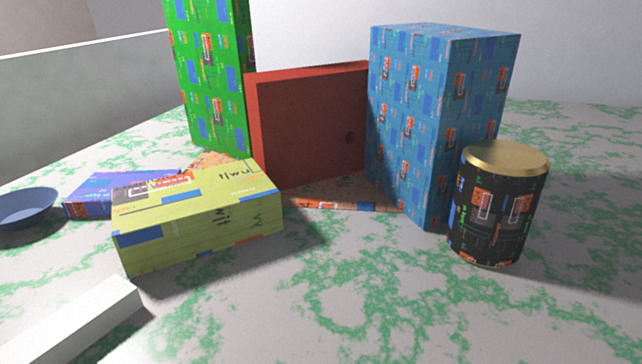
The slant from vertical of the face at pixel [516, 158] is 90°.
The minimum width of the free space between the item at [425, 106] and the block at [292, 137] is 0.020 meters.
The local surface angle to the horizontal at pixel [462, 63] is 90°.
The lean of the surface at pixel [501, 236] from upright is 0°.
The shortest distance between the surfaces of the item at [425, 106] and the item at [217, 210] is 0.145 meters.
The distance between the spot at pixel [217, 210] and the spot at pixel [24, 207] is 0.288 meters.
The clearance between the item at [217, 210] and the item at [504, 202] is 0.181 meters.
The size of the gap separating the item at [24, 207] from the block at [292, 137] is 0.244 meters.
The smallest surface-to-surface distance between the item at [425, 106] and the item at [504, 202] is 0.010 meters.
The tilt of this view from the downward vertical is 61°.
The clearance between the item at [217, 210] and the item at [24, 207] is 0.089 meters.
